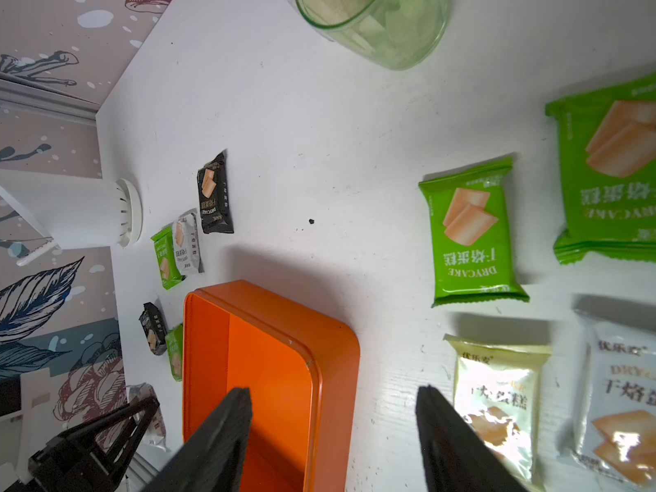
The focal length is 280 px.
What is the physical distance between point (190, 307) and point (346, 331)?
168 mm

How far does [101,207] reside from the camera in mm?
442

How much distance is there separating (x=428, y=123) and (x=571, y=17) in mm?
82

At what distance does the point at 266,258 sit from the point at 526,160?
236 mm

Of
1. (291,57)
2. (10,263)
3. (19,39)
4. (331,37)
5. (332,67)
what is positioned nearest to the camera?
(331,37)

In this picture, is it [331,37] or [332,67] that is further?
[332,67]

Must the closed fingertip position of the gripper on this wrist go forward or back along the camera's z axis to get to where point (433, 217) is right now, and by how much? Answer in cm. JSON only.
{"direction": "forward", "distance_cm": 8.1}

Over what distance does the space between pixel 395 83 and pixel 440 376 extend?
0.655 ft

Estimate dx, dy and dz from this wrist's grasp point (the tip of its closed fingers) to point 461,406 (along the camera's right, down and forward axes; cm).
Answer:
(8.3, 4.5, 7.9)

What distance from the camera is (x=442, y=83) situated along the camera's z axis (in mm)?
183

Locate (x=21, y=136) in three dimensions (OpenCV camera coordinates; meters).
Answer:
(-0.627, -0.209, 0.565)

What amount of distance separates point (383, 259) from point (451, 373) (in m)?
0.087

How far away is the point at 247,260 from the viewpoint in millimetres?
318

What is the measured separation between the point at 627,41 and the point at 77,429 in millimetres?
481

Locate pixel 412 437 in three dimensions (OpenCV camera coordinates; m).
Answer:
(0.065, 0.136, 0.211)

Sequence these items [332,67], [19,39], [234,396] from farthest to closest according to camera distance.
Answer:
[19,39]
[332,67]
[234,396]

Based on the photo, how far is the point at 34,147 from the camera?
577 mm

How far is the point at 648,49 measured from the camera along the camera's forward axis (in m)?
0.128

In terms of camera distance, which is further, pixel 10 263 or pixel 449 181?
pixel 10 263

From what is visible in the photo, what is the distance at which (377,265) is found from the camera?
21.9 cm

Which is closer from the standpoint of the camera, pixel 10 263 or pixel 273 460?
pixel 273 460

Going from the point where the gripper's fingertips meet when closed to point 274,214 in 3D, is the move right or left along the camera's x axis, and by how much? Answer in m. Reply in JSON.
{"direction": "left", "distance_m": 0.056}

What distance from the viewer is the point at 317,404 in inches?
7.38

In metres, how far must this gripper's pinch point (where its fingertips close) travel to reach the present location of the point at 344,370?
0.124

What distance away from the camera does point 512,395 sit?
0.158 metres

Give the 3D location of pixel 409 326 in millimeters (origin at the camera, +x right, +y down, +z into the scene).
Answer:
(61, 56, 207)

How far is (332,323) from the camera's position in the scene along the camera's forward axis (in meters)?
0.238
